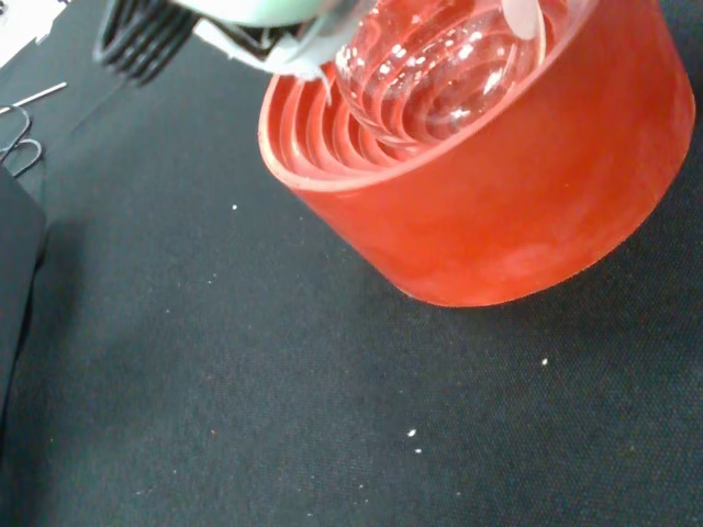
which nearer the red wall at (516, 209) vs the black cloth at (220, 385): the red wall
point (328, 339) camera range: 18.8cm
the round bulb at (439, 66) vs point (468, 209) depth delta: 2.1cm
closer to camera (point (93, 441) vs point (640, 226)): point (640, 226)
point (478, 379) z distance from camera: 15.2cm
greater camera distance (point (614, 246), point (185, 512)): point (185, 512)
